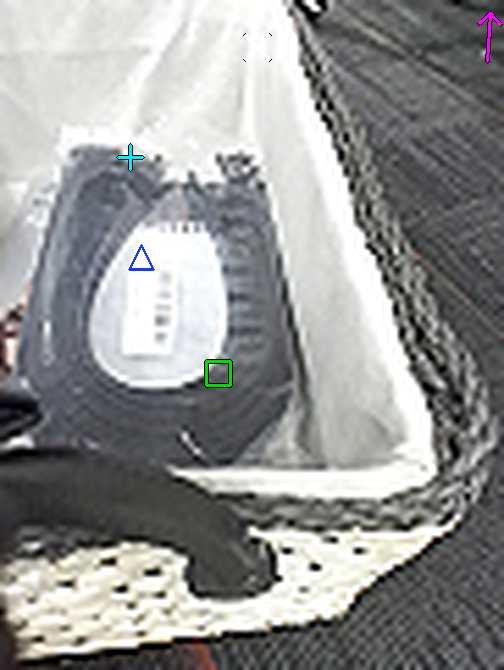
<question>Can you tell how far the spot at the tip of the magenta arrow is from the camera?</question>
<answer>The camera's distance to the spot at the tip of the magenta arrow comes out to 90.0 centimetres.</answer>
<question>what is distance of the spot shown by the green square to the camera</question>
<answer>The spot shown by the green square has a depth from the camera of 24.8 centimetres.</answer>
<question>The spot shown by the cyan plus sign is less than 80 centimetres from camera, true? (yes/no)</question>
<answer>Yes.</answer>
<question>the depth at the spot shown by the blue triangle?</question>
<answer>Seen from the camera, the spot shown by the blue triangle lies at a depth of 30.6 centimetres.</answer>
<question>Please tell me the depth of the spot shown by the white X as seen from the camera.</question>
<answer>Measured from the camera, the spot shown by the white X is 35.0 centimetres away.</answer>
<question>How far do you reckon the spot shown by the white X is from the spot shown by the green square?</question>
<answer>The vector from the spot shown by the white X to the spot shown by the green square has a length of 24.3 centimetres.</answer>
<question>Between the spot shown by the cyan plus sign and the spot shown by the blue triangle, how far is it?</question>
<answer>distance from the spot shown by the blue triangle to the spot shown by the cyan plus sign is roughly 9.1 centimetres</answer>
